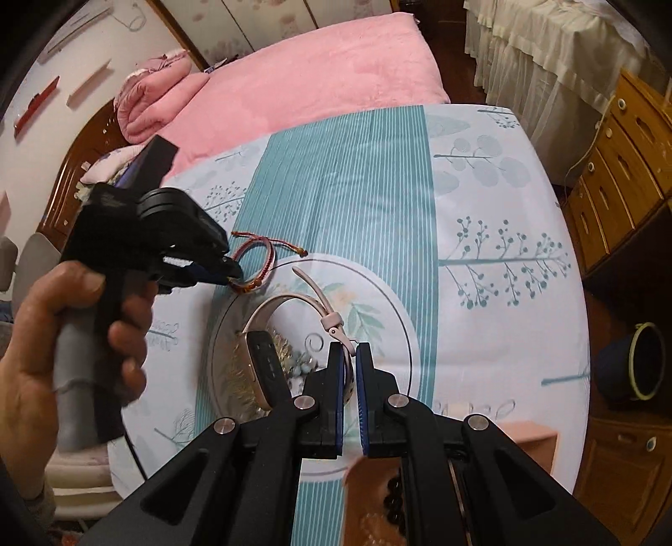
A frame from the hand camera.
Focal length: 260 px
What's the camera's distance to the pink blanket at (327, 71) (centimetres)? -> approx. 63.4 centimetres
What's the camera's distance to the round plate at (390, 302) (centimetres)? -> approx. 20.4 centimetres
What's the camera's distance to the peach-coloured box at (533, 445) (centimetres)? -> approx. 11.9 centimetres
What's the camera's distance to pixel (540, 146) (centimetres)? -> approx. 66.5 centimetres
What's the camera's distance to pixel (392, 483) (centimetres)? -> approx. 14.4 centimetres
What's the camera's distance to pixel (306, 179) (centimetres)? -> approx. 27.8 centimetres
